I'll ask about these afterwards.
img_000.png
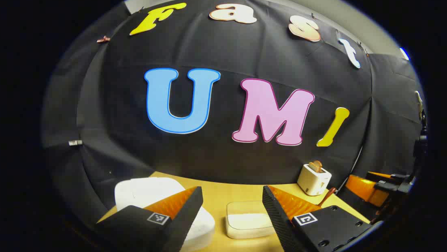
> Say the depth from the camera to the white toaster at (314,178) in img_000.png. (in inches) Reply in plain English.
The depth of the white toaster at (314,178) in img_000.png is 20.4 in.
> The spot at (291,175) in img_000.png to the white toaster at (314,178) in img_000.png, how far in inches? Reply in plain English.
Measured point to point, the spot at (291,175) in img_000.png and the white toaster at (314,178) in img_000.png are 6.1 in apart.
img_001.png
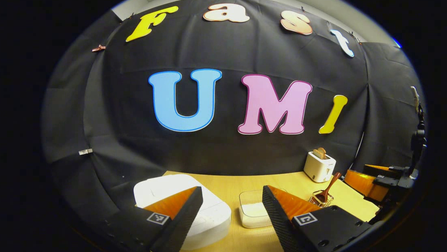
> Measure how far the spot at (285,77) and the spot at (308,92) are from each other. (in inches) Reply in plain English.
The real-world distance between the spot at (285,77) and the spot at (308,92) is approximately 5.8 in.
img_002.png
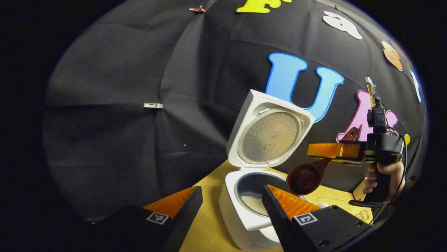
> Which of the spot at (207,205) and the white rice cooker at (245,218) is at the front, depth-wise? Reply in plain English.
Of the two, the spot at (207,205) and the white rice cooker at (245,218), the one nearest the camera is the white rice cooker at (245,218).
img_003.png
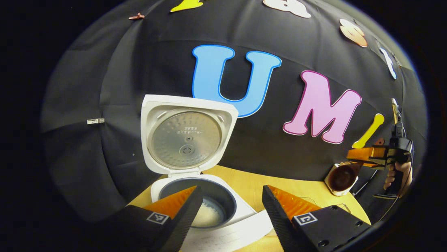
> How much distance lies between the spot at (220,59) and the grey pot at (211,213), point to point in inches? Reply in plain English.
The 3D distance between the spot at (220,59) and the grey pot at (211,213) comes to 24.0 in.
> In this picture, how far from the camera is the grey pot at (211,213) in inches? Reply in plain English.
The camera depth at the grey pot at (211,213) is 12.8 in.
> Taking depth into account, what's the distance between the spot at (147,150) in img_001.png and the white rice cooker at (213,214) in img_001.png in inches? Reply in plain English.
The white rice cooker at (213,214) in img_001.png lies at a distance from the spot at (147,150) in img_001.png of about 23.0 in.
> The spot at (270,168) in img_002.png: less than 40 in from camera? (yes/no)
Yes.
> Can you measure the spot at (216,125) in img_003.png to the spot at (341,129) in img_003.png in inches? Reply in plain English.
The spot at (216,125) in img_003.png and the spot at (341,129) in img_003.png sit about 23.1 in from each other.
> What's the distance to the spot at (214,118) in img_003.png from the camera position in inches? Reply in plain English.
The distance from the camera to the spot at (214,118) in img_003.png is 12.7 in.
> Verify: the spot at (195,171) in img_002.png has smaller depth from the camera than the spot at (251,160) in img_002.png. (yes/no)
No.
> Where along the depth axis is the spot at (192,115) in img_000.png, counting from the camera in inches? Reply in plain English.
The camera is separated from the spot at (192,115) in img_000.png by 21.1 in.
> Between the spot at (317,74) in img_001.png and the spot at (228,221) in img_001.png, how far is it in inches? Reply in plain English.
The spot at (228,221) in img_001.png and the spot at (317,74) in img_001.png are 30.7 in apart.
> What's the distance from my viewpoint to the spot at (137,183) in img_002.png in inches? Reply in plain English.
The spot at (137,183) in img_002.png is at a depth of 22.1 in.
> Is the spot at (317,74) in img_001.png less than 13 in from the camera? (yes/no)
No.
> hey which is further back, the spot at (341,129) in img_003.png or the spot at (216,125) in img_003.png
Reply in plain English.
Depth comparison of the spot at (341,129) in img_003.png and the spot at (216,125) in img_003.png: the farther is the spot at (341,129) in img_003.png.
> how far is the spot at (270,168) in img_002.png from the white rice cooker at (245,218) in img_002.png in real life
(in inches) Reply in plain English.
Going straight from the white rice cooker at (245,218) in img_002.png to the spot at (270,168) in img_002.png covers 20.8 in.
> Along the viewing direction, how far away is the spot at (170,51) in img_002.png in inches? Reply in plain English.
As far as I can tell, the spot at (170,51) in img_002.png is 21.0 in from the camera.
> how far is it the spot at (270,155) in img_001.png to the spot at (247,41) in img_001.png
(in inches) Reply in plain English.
The spot at (270,155) in img_001.png and the spot at (247,41) in img_001.png sit about 26.3 in from each other.
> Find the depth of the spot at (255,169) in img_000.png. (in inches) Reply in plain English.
The distance between the lens and the spot at (255,169) in img_000.png is 25.2 in.
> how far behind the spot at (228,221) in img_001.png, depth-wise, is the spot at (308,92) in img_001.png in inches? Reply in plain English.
The extra depth of the spot at (308,92) in img_001.png over the spot at (228,221) in img_001.png is 11.1 in.
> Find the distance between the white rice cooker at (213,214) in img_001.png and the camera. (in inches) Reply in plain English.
The depth of the white rice cooker at (213,214) in img_001.png is 9.9 in.
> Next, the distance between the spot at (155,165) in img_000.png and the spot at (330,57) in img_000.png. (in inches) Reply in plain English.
A string stretched from the spot at (155,165) in img_000.png to the spot at (330,57) in img_000.png would measure 46.7 in.
